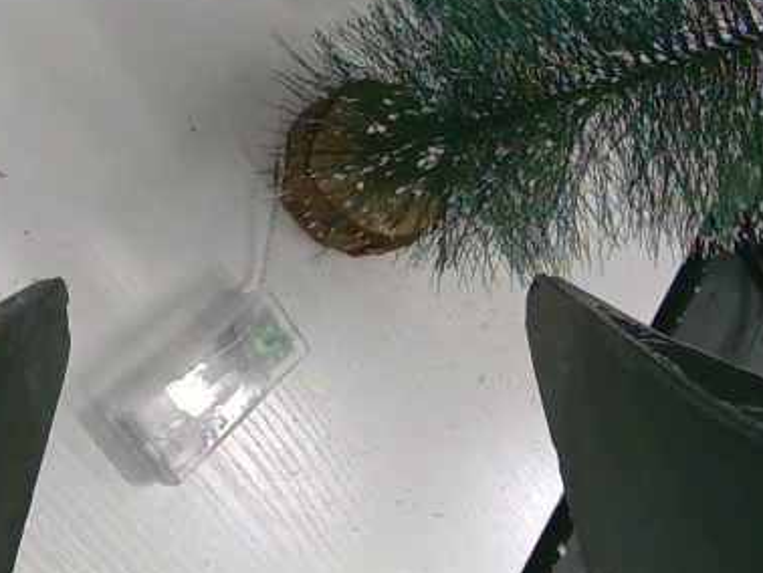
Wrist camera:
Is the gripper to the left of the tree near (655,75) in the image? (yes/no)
Yes
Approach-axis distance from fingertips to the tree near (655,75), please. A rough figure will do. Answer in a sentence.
To be level with the tree near (655,75), the gripper must still advance 11 centimeters.
